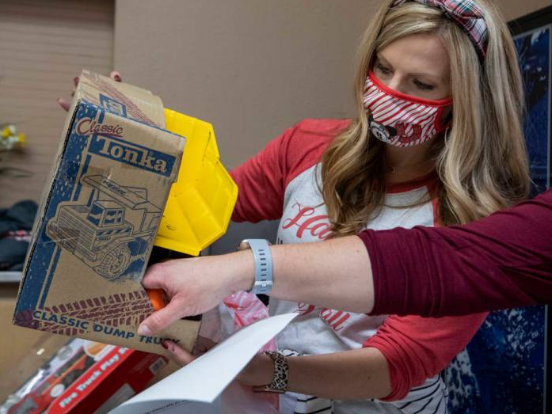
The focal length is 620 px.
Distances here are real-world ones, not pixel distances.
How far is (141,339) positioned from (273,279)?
0.21m

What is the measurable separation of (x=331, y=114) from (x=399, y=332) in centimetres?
173

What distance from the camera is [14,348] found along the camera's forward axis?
2316 mm

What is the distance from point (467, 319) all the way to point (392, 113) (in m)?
0.42

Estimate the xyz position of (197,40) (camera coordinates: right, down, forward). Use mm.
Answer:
(-327, -693, 2567)

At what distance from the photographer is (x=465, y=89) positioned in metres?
1.18

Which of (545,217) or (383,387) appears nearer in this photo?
(545,217)

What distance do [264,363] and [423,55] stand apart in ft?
2.17

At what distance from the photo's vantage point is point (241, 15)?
260 cm

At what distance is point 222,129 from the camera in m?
2.60

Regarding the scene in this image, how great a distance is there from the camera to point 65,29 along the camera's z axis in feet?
8.67

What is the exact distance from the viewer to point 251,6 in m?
2.61

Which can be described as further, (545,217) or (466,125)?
(466,125)

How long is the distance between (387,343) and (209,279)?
18.0 inches

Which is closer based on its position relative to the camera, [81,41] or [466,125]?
[466,125]

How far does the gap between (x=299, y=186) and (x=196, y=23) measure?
1.46 m

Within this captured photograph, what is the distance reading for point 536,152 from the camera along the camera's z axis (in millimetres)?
2009

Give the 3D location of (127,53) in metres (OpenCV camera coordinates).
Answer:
(-0.60, -0.62, 2.50)

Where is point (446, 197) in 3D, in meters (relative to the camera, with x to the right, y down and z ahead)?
(0.33, -0.02, 1.19)

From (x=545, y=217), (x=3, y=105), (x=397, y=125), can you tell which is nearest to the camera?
(x=545, y=217)

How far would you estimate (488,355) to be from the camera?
7.39 ft

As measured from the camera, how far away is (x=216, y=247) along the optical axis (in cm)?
172

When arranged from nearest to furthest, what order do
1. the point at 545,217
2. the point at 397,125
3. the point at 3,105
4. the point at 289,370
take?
the point at 545,217, the point at 289,370, the point at 397,125, the point at 3,105
